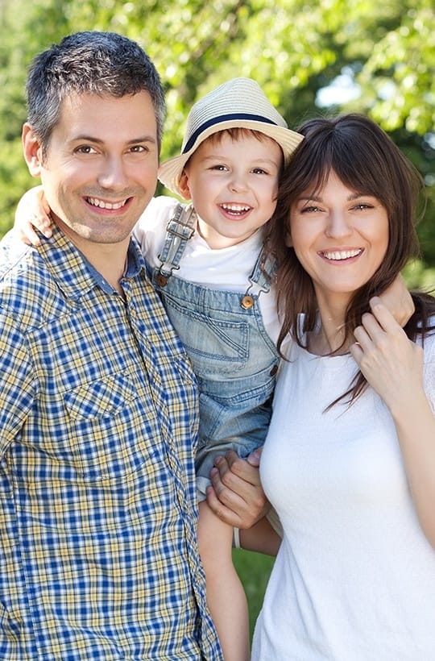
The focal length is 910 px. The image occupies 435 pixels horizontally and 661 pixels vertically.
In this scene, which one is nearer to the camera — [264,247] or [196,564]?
[196,564]

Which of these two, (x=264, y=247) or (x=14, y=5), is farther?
(x=14, y=5)

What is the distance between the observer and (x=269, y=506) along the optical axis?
3119 mm

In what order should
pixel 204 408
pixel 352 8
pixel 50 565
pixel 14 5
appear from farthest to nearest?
pixel 14 5 > pixel 352 8 > pixel 204 408 > pixel 50 565

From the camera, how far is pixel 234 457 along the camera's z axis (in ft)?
10.3

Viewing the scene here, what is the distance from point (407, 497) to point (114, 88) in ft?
4.68

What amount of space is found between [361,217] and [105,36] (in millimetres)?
946

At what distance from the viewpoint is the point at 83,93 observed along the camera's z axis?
8.43ft

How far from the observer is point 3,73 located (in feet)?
77.5

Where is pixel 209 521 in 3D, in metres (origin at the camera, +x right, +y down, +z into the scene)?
(-0.03, 0.65, 3.11)

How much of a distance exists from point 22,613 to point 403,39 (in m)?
6.01

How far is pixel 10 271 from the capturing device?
8.24 ft

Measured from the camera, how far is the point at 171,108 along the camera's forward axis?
7445mm

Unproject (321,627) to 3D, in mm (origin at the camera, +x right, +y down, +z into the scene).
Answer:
(299, 857, 2637)

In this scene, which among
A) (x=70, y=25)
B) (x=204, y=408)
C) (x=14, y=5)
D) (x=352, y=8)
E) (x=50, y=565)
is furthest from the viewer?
(x=14, y=5)

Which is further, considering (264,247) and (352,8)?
(352,8)

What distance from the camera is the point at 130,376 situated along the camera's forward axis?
8.80 ft

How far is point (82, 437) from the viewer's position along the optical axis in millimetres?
2533

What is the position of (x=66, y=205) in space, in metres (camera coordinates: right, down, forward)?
(-0.44, -0.36, 2.66)

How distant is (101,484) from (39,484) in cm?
17

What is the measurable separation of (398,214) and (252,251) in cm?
57

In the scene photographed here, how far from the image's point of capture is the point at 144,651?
255cm

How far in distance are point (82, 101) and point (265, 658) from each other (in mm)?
1739
